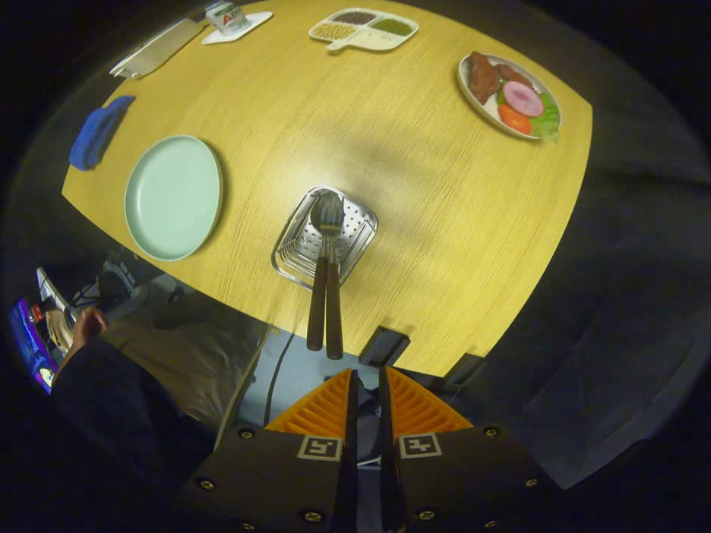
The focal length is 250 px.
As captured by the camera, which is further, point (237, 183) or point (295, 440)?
point (237, 183)

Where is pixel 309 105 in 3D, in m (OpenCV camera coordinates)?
(-0.067, -0.255, 0.269)

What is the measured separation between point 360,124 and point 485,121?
184mm

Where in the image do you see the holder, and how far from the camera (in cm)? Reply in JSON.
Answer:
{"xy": [350, 234], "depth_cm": 31.4}

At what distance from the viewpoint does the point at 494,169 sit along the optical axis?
291mm

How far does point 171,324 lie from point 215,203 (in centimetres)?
35.4

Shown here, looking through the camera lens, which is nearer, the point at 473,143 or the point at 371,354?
the point at 473,143

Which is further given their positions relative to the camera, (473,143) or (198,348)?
(198,348)

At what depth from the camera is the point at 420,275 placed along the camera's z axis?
34.0cm

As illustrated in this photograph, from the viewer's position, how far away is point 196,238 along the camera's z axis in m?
0.307

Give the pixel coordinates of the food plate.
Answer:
(508, 96)

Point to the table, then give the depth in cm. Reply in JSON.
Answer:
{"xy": [364, 136], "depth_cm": 28.4}

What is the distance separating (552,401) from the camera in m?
0.409

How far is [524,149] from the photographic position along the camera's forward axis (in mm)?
278

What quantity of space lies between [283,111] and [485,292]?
1.417ft

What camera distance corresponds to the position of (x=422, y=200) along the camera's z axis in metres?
0.308

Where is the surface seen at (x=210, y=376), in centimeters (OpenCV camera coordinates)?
(-26.9, 22.6, 35.6)

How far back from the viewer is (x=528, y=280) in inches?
13.72

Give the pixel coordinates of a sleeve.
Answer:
[106, 386]

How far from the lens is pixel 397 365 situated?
0.391m

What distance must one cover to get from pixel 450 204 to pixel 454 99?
190 mm
